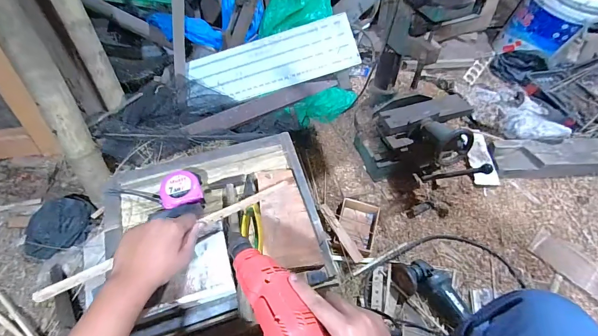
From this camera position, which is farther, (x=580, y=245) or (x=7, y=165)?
(x=7, y=165)

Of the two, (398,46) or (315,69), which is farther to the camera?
(315,69)

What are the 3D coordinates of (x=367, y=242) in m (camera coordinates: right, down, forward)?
(0.205, 0.222, 0.976)

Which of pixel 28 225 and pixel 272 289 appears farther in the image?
pixel 28 225

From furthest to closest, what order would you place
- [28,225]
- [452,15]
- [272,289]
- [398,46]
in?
[28,225] > [398,46] > [452,15] > [272,289]

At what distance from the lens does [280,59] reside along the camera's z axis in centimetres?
122.7

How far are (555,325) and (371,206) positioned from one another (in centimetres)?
62.3

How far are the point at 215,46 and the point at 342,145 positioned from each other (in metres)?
0.647

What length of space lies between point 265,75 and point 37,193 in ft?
2.961

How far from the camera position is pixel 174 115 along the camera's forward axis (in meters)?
1.122

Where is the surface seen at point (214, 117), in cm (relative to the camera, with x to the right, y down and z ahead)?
(-30.3, -18.1, 113.2)

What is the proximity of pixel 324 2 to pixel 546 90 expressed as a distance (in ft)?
3.187

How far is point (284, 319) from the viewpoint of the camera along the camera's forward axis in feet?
1.234

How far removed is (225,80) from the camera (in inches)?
48.38

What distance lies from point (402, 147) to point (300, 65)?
1.656ft

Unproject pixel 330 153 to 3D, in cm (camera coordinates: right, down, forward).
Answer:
(11.4, -5.5, 115.4)

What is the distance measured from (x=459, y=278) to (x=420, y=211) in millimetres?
217

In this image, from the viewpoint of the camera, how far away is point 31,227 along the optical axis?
0.990 meters

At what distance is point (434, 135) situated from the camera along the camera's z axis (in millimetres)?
949

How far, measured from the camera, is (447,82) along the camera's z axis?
1.276 meters

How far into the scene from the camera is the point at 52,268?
0.932m

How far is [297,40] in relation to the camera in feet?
4.012

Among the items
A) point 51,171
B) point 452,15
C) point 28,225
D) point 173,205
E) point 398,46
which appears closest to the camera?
point 173,205
